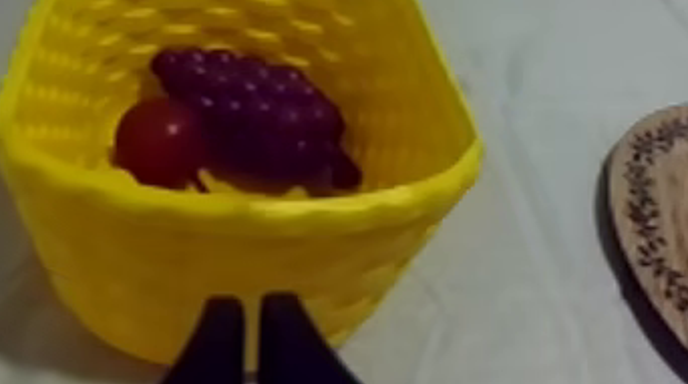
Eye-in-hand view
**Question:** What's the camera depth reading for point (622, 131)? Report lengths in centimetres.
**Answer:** I'd say 50.3 cm.

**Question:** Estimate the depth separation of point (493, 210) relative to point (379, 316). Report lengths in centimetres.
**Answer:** 6.5 cm farther.

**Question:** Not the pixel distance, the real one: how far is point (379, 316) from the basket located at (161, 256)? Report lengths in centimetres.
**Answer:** Roughly 13.6 cm in a straight line.

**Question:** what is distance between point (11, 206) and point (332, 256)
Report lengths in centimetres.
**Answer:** Estimated: 19.9 cm.

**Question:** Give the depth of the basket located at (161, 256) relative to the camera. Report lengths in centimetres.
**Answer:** It's roughly 25.8 cm from the lens.

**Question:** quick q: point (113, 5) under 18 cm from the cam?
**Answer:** Nope

